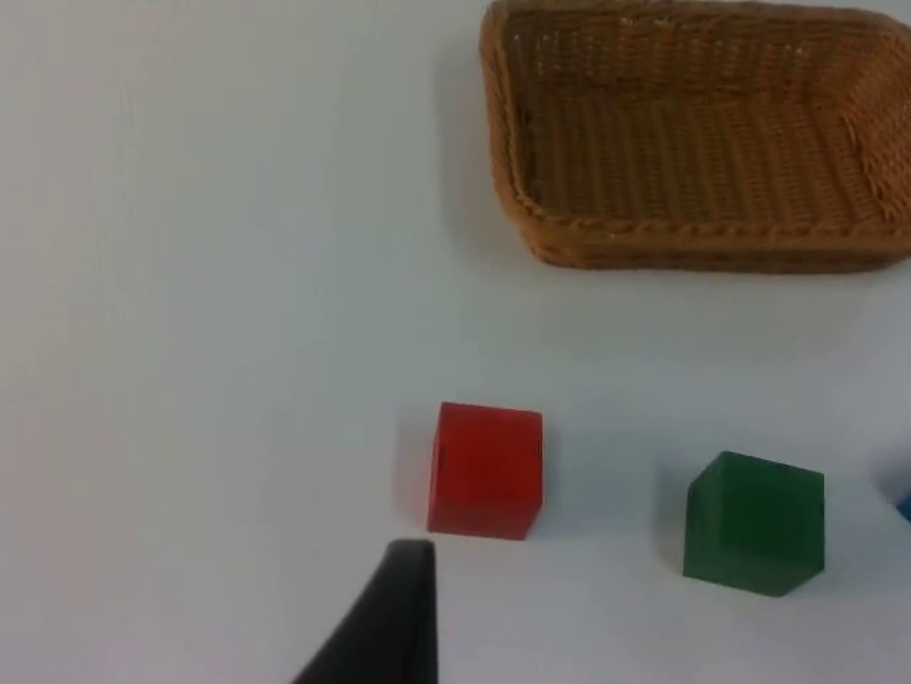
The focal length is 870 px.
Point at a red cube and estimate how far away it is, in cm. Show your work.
Position in the image: (486, 469)
Endpoints: (481, 537), (494, 408)
Size in pixels = sqrt((494 - 481)^2 + (537 - 408)^2) = 130 px
Real size: about 6.4 cm
Depth = focal length * real size / size in pixels = 870 * 6.4 / 130 = 42.8 cm
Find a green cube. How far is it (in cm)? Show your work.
Position in the image: (755, 522)
Endpoints: (686, 509), (825, 541)
Size in pixels = sqrt((825 - 686)^2 + (541 - 509)^2) = 143 px
Real size: about 6.8 cm
Depth = focal length * real size / size in pixels = 870 * 6.8 / 143 = 41.4 cm
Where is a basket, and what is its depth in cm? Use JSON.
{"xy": [685, 247], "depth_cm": 47.0}
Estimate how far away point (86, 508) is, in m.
0.42
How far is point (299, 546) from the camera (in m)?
0.42
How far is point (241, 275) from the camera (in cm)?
49.7
